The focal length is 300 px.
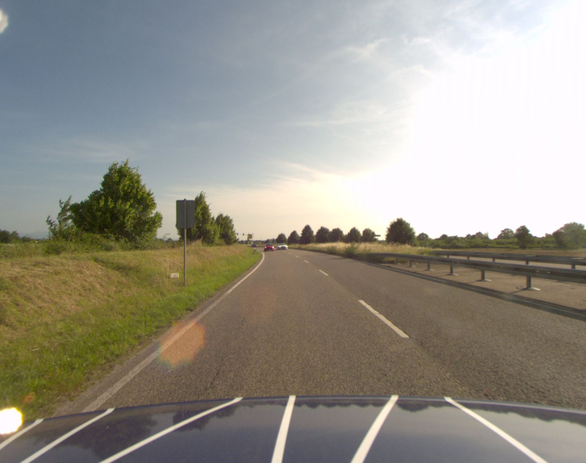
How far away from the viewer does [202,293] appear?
357 inches

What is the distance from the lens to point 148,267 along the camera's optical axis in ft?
34.7

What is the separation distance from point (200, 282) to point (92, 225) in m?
7.51

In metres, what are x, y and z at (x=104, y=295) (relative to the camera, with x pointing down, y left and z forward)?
(1.54, 4.50, 7.16)

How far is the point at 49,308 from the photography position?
564 cm

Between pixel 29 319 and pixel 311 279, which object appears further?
pixel 311 279

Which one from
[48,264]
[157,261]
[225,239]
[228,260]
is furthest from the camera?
[225,239]

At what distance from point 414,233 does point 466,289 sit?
54.4 metres

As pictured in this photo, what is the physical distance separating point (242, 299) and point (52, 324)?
4.56 m

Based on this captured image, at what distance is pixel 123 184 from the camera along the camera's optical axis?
17.3 m

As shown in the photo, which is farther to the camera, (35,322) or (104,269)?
(104,269)

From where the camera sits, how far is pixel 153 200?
15.3 meters

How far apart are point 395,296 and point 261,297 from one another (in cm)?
398

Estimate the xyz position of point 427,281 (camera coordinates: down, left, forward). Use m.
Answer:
(1.95, -5.21, 11.63)

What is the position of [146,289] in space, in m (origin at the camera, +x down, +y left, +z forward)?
(1.73, 4.29, 8.79)

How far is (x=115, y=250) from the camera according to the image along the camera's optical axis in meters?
12.6

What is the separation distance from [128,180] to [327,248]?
2651cm

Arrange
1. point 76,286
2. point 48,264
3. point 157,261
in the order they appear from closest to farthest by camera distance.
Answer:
1. point 76,286
2. point 48,264
3. point 157,261

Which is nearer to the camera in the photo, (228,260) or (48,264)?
(48,264)

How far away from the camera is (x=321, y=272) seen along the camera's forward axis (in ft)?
53.6

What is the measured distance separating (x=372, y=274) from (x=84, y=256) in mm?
12030

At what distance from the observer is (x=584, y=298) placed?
7.65m

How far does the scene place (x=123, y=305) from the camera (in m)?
6.86
